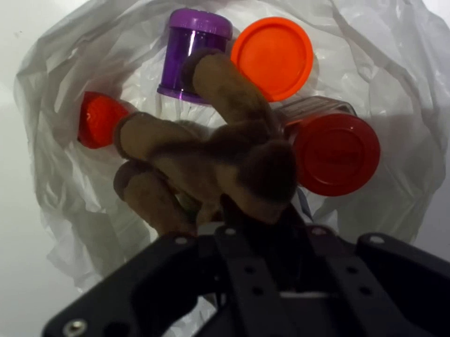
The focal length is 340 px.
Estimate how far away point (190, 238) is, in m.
0.122
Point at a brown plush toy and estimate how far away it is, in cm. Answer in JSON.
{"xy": [191, 164], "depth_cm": 16.8}
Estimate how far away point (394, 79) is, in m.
0.213
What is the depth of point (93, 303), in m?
0.090
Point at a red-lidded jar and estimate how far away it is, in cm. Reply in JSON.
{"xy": [336, 154], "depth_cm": 16.4}
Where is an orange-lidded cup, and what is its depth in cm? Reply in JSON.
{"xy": [273, 58], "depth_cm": 21.6}
